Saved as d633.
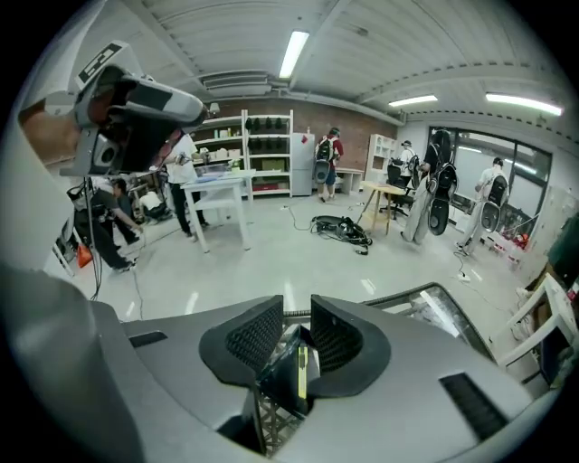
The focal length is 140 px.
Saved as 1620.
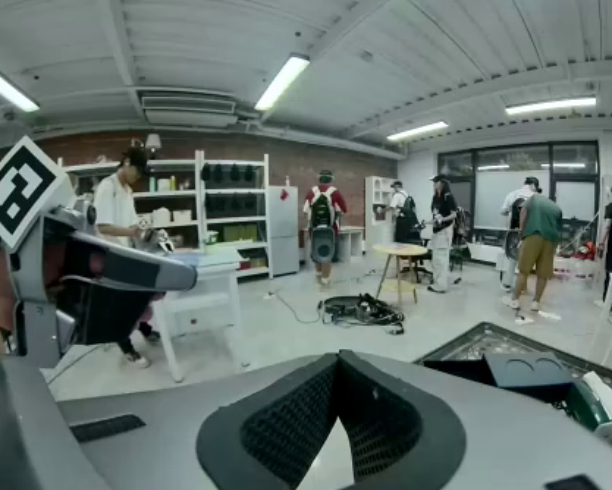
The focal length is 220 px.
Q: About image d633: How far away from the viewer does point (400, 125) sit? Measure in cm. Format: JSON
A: {"estimate_cm": 307}
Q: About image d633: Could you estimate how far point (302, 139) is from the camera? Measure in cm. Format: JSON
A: {"estimate_cm": 270}
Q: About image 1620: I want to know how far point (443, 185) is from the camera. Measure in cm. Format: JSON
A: {"estimate_cm": 251}
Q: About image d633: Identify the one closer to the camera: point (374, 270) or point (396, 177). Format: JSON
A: {"estimate": "point (374, 270)"}
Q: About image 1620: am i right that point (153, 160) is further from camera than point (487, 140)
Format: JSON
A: {"estimate": false}
